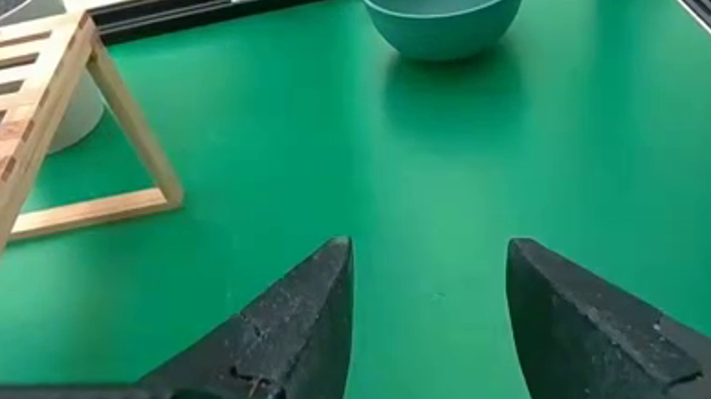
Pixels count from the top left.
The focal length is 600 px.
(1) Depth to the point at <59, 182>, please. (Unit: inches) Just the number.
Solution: 20.9
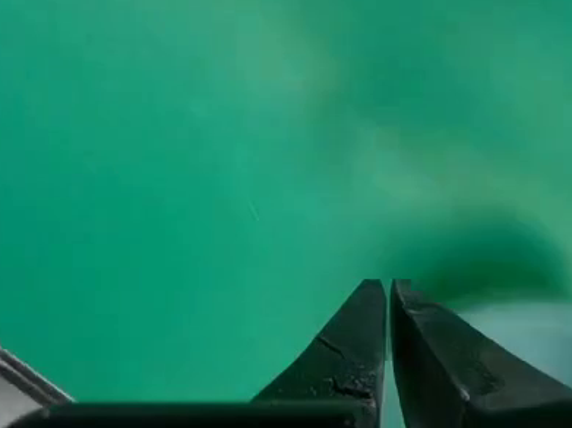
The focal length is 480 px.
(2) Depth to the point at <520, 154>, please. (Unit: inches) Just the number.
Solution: 9.4
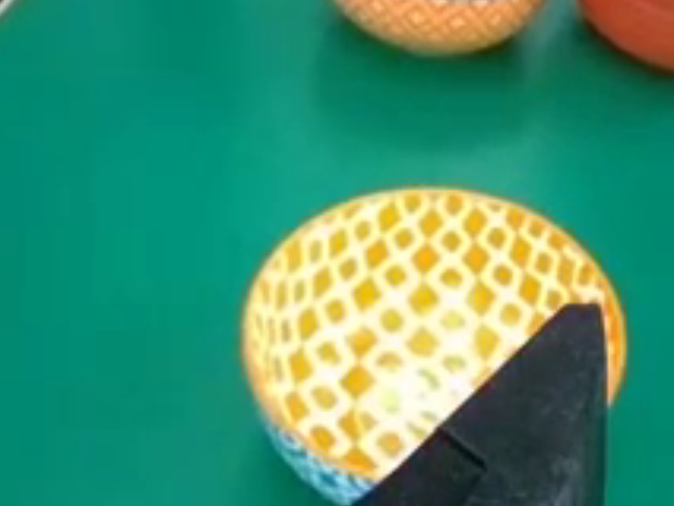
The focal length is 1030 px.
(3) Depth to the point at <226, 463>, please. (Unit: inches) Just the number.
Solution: 14.1
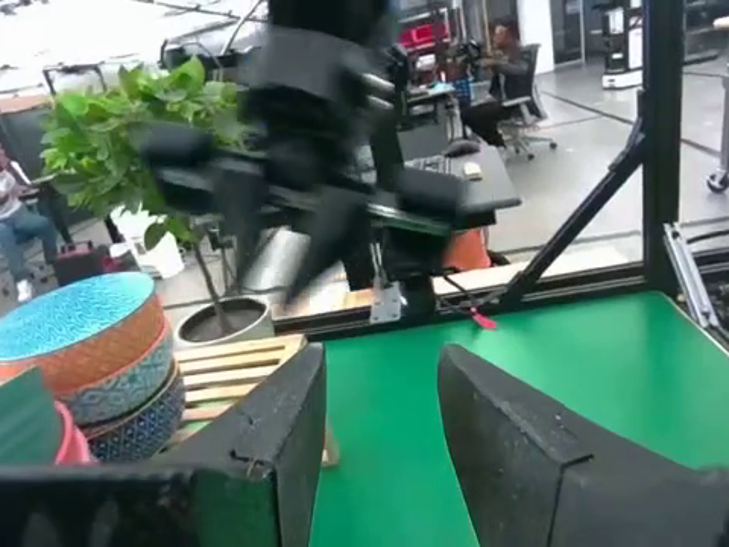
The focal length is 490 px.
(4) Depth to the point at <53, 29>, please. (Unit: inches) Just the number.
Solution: 176.1
